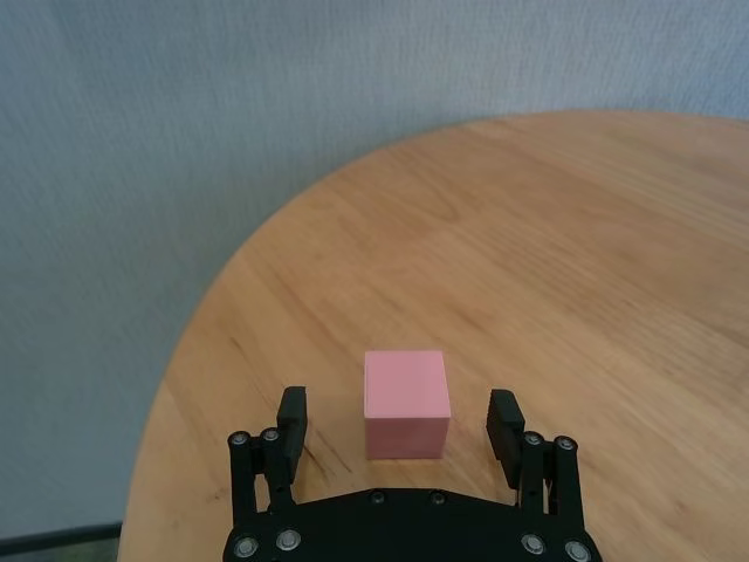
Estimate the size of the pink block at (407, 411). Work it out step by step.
Physical size ≈ 4.1 cm
Edges: (406, 352), (408, 458)
Size in the image = √((408 − 406)² + (458 − 352)²) = 106 px
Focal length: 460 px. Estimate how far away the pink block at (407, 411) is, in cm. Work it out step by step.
Depth = focal length × physical size ÷ size in the image = 460 × 4.1 ÷ 106 = 17.8 cm
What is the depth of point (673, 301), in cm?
24.1
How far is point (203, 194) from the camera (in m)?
0.433
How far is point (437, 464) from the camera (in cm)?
17.8
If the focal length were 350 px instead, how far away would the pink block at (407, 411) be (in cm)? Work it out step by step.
Depth = focal length × physical size ÷ size in the image = 350 × 4.1 ÷ 106 = 13.5 cm
